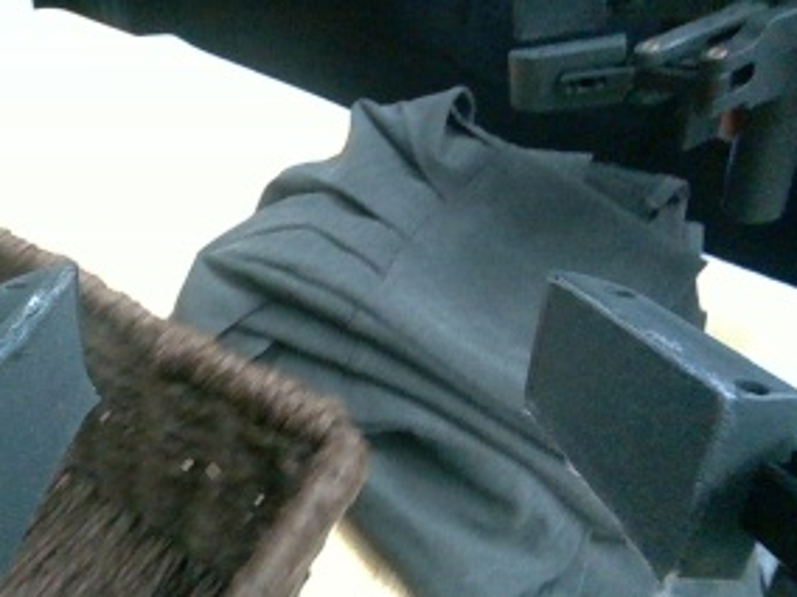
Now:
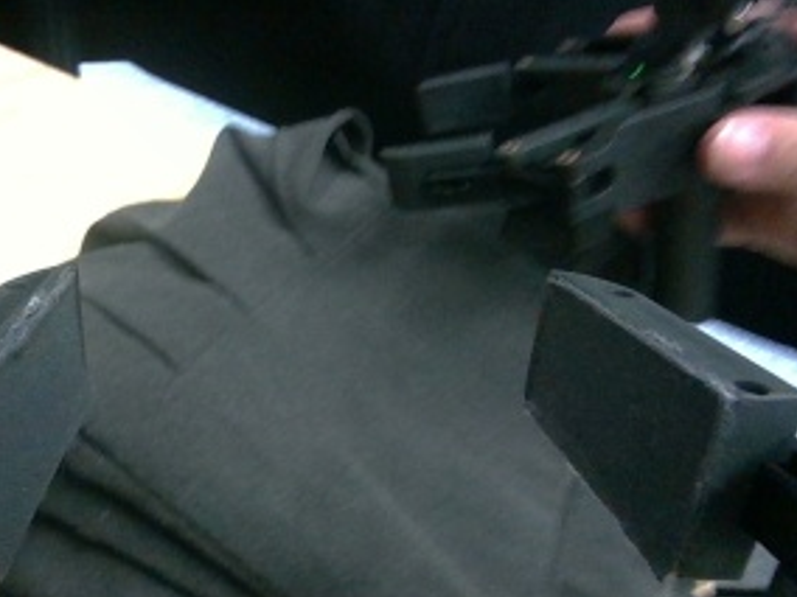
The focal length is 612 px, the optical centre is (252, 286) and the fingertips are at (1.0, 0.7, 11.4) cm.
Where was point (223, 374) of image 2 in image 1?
[408, 278]
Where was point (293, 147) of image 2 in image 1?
[420, 115]
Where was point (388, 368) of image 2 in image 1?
[511, 276]
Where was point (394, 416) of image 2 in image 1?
[520, 307]
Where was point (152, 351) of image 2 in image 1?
[365, 262]
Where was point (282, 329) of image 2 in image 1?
[432, 251]
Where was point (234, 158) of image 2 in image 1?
[370, 126]
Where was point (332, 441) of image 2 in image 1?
[483, 323]
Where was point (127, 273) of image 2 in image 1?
[323, 212]
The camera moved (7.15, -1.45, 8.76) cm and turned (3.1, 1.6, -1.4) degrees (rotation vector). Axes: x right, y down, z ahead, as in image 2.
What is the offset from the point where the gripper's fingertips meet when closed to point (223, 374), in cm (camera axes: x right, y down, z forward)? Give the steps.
Match in image 1: (408, 278)
Lens distortion: small
With the camera's turn undone = (408, 278) rotated by (-3.1, -1.6, 1.4) degrees = (390, 315)
Disparity in x = 390 - 223 = 167 px
Pixels from centre = 390 - 252 = 138 px
Depth = (focal length * move right - pixels from centre * move ahead) / disparity = (612 * 7.15 - 138 * 8.76) / 167 = (4375.8 - 1208.88) / 167 = 3166.92 / 167 = 19.0 cm
Right of the camera = (x - centre x) * depth / focal length = (223 - 252) * 19.0 / 612 = -0.9 cm
Down from the camera = (y - centre y) * depth / focal length = (374 - 286) * 19.0 / 612 = 2.7 cm
Offset = (right, down, depth) - fingertips = (-0.9, 2.7, 19.0) - (1.0, 0.7, 11.4) = (-1.9, 2.0, 7.6) cm
Is that point where the fingertips would close? no
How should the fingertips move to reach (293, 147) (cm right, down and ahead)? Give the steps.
Match in image 1: (420, 115)
Lens distortion: small
With the camera's turn undone = (420, 115) rotated by (-3.1, -1.6, 1.4) degrees = (403, 155)
Disparity in x = 403 - 293 = 110 px
Pixels from centre = 403 - 252 = 151 px
Depth = (focal length * move right - pixels from centre * move ahead) / disparity = (612 * 7.15 - 151 * 8.76) / 110 = (4375.8 - 1322.76) / 110 = 3053.04 / 110 = 27.8 cm
Right of the camera = (x - centre x) * depth / focal length = (293 - 252) * 27.8 / 612 = 1.9 cm
Down from the camera = (y - centre y) * depth / focal length = (147 - 286) * 27.8 / 612 = -6.3 cm
Offset = (right, down, depth) - fingertips = (1.9, -6.3, 27.8) - (1.0, 0.7, 11.4) = (0.9, -7.0, 16.4) cm
Is that point where the fingertips would close? no
